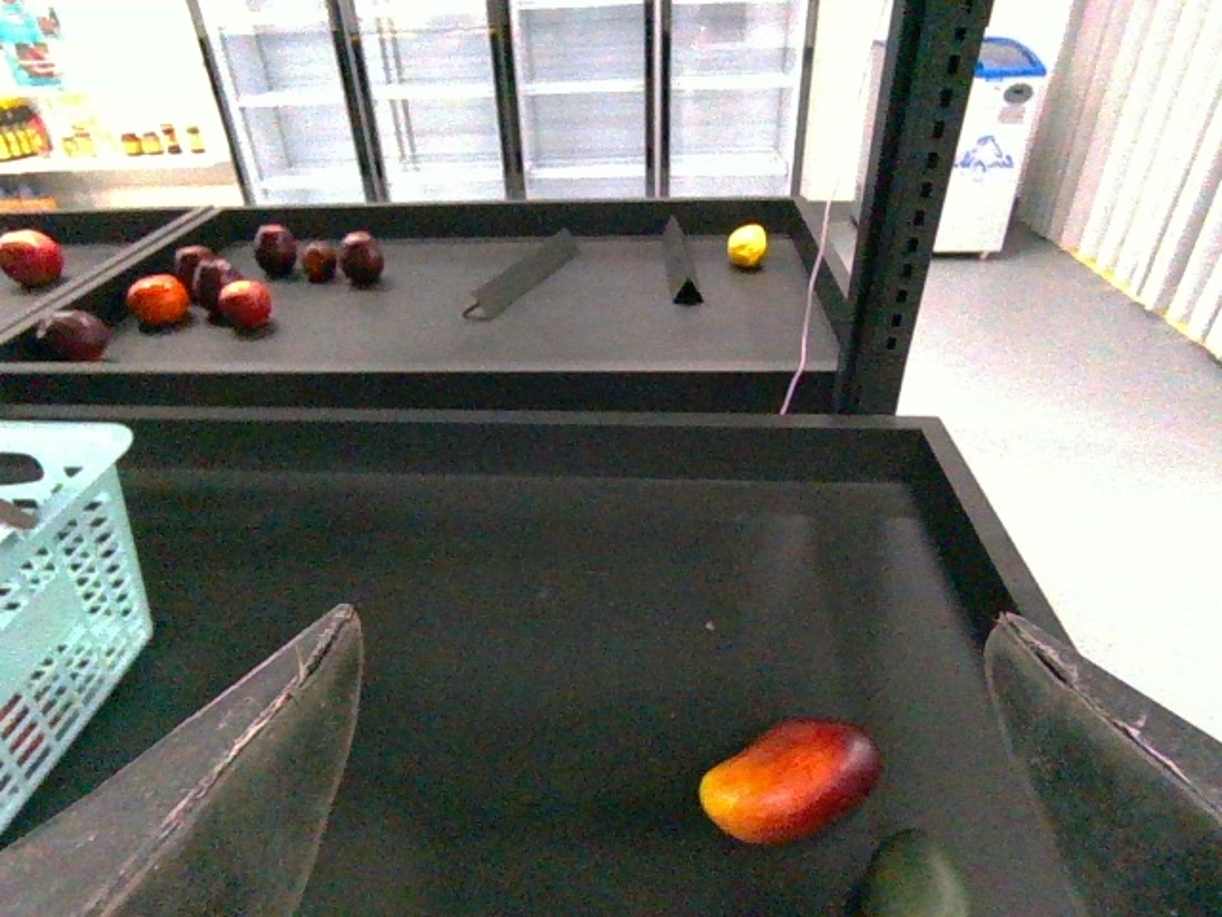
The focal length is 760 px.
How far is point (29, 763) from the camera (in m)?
0.508
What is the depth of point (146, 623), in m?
0.618
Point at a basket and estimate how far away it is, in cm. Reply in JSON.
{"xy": [67, 575], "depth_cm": 52.4}
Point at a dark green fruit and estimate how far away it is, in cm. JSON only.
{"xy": [915, 881], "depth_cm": 41.3}
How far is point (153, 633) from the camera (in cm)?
63.8
